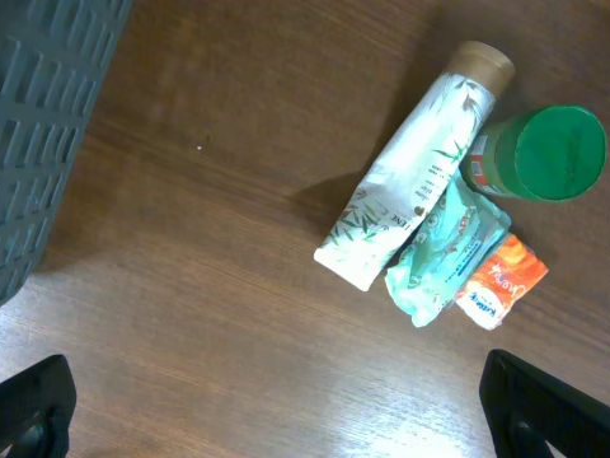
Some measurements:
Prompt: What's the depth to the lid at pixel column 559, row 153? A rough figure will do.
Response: 29 cm

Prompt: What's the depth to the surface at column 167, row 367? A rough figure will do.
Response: 38 cm

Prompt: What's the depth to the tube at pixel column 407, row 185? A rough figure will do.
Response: 34 cm

